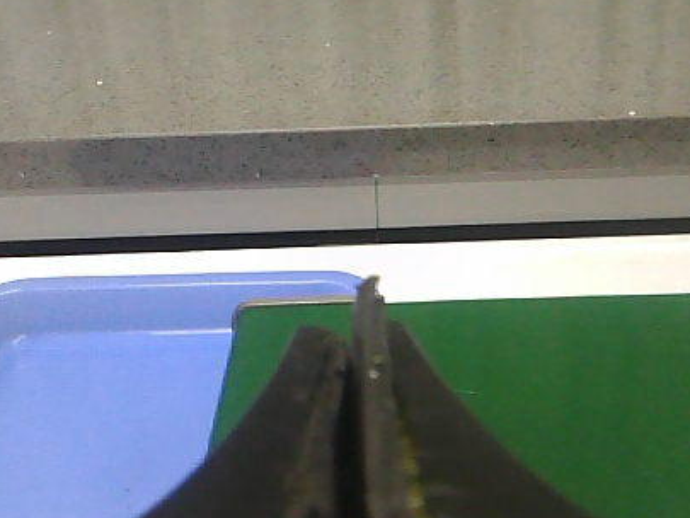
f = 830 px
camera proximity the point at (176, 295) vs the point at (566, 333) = point at (566, 333)
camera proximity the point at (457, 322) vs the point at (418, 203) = point at (457, 322)
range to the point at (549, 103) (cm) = 59.5
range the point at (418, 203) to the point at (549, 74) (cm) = 15.3
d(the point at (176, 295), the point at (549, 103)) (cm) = 29.4
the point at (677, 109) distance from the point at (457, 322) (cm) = 26.1
